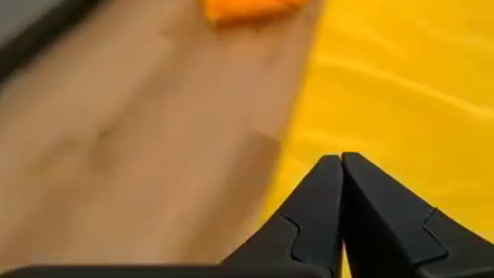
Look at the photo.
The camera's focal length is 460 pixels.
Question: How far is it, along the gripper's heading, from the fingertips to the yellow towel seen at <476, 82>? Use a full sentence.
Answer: Along the gripper's pointing direction, the yellow towel seen at <476, 82> lies ahead of the fingertips by 267 mm.

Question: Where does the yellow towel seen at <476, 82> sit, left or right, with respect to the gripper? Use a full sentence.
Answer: In this image, the yellow towel seen at <476, 82> sits on the gripper's right.

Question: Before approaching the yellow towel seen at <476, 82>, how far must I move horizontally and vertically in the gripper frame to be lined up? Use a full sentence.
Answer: The sideways and vertical offset from the gripper's axis to the yellow towel seen at <476, 82> is 140 mm to the right and 66 mm down.

